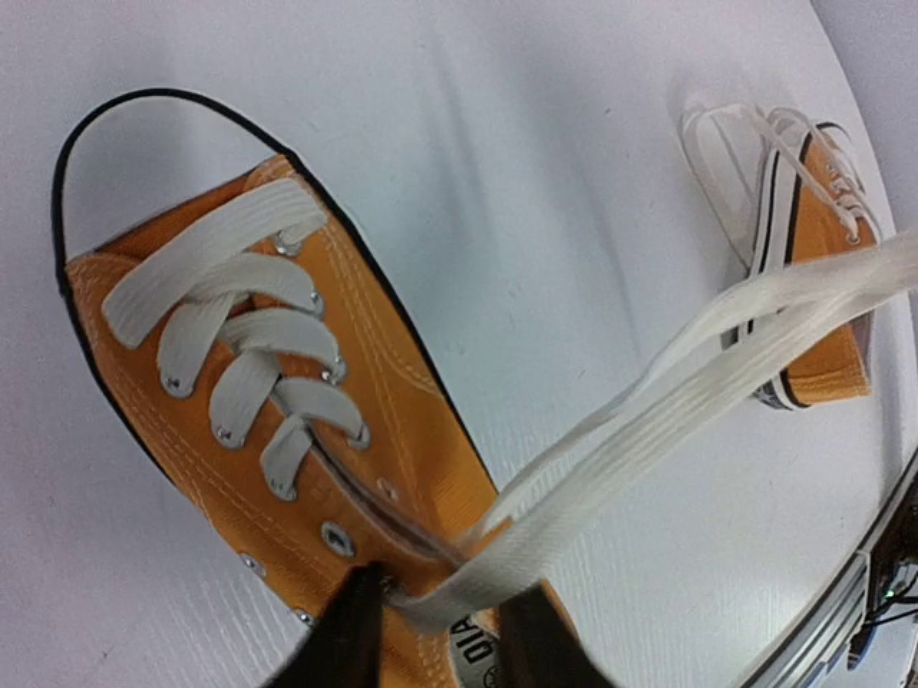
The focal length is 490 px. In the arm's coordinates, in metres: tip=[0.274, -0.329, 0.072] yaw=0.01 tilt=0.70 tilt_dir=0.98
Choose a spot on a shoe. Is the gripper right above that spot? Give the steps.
Shoe: pixel (811, 215)
Spot straight below the gripper: (448, 582)
Offset right in the picture ~ 0.240 m
Offset up in the picture ~ 0.135 m
Picture right, in the arm's axes = (cos(yaw), sin(yaw)) = (cos(0.01), sin(0.01)) = (1.000, 0.010)
Picture up, in the arm's axes = (-sin(yaw), cos(yaw)) = (-0.010, 1.000)
Move = offset right * picture right + offset up * picture up = 0.240 * (1.000, 0.010) + 0.135 * (-0.010, 1.000) = (0.239, 0.137) m
Target = tip + move = (0.274, -0.329) + (0.239, 0.137) = (0.513, -0.192) m
Length of the move = sqrt(0.239**2 + 0.137**2) = 0.275 m
Lined up (within 0.02 m)? 0.275 >= 0.02, so no
